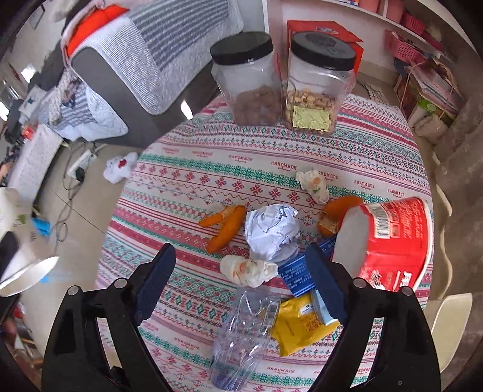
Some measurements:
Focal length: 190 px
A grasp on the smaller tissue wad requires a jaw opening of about 0.036 m.
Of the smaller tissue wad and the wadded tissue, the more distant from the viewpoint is the smaller tissue wad.
